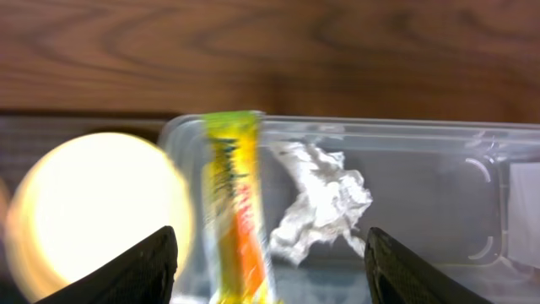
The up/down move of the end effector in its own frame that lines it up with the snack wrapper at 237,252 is 6.0 centimetres down.
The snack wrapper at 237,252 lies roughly 8.7 centimetres from the fingertips.
